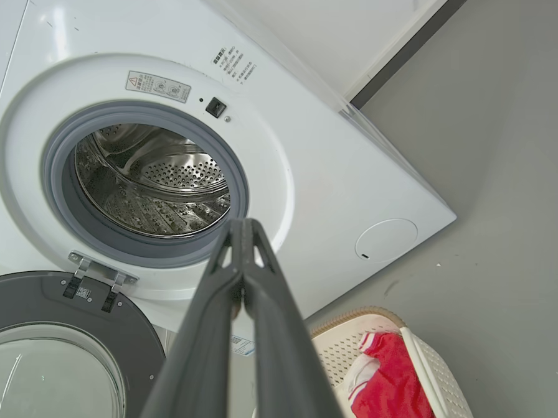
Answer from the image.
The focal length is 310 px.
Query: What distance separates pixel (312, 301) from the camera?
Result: 27.6 inches
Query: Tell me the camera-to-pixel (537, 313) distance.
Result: 18.5 inches
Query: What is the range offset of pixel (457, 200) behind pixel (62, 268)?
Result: 3.7 inches
